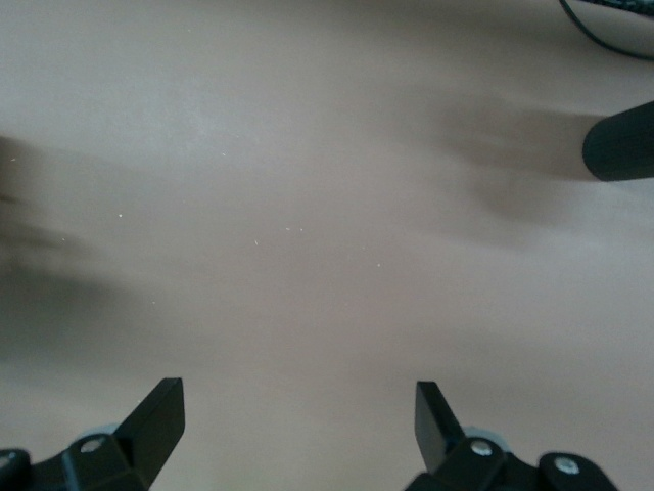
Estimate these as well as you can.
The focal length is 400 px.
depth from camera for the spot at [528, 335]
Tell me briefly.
About 0.615 m.
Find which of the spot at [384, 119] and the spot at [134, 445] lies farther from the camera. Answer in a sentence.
The spot at [384, 119] lies farther out.
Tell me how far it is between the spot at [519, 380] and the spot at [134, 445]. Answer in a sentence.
It comes to 0.642 m.
